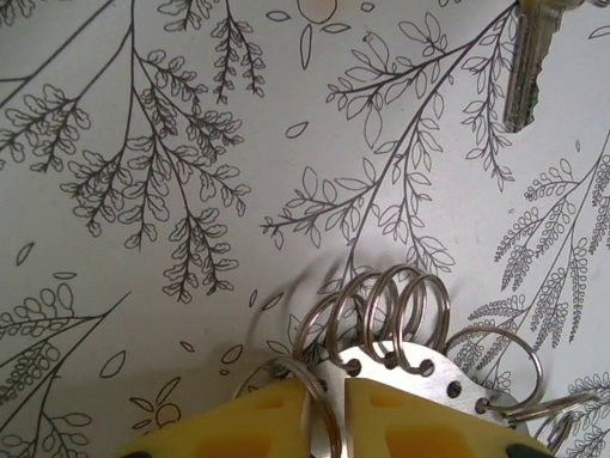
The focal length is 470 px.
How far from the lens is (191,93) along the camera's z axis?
95mm

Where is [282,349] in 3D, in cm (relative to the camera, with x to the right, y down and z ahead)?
(-0.5, 2.7, 10.4)

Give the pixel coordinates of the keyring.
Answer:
(406, 361)

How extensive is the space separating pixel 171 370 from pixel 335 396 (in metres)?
0.04

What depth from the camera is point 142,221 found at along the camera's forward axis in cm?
9.4

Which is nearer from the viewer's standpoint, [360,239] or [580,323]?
[360,239]

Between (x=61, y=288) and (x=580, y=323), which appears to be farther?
(x=580, y=323)

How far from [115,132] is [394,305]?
0.07 m

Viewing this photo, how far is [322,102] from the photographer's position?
102 mm

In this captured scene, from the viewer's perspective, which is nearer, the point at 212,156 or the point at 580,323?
the point at 212,156

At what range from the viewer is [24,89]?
3.41 inches

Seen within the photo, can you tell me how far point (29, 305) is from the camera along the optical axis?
89 mm

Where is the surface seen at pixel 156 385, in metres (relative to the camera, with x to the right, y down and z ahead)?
(-0.031, 0.032, 0.097)

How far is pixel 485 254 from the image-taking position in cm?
11.7

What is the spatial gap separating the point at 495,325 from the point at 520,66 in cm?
6.7

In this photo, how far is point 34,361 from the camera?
0.09m

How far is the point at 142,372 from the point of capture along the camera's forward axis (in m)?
0.10

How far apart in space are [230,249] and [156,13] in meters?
0.05
